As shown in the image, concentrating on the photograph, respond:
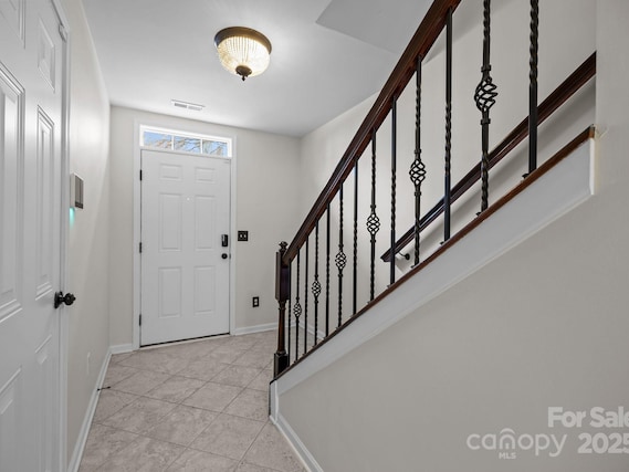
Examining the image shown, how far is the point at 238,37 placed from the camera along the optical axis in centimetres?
194

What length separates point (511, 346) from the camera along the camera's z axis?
716 millimetres

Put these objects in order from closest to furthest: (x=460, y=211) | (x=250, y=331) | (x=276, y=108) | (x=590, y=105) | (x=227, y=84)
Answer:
(x=590, y=105)
(x=460, y=211)
(x=227, y=84)
(x=276, y=108)
(x=250, y=331)

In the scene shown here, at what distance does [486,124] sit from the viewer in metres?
0.78

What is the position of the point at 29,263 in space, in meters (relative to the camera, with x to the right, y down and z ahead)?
(-0.94, 0.09, 0.99)

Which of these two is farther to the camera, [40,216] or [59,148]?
[59,148]

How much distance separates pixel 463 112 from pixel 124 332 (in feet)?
11.7

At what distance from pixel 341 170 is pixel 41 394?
4.76 feet

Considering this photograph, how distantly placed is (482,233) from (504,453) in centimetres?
52

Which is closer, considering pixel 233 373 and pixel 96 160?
pixel 96 160

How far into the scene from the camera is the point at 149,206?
3.21m

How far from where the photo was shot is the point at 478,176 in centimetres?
171

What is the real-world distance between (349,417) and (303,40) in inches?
87.4

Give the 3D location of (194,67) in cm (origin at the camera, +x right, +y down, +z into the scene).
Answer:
(-94, -131, 237)

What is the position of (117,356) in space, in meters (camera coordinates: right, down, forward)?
(-1.93, 1.18, 2.97)

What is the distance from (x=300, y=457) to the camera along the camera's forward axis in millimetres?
1650

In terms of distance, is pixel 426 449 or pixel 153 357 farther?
pixel 153 357

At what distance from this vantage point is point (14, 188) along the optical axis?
881 mm

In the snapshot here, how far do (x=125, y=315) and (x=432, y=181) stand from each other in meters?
3.16

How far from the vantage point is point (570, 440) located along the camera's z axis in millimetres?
626

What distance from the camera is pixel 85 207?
186 cm

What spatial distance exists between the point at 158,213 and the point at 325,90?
2.12 metres

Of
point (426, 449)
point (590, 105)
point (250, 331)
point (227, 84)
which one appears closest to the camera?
point (426, 449)
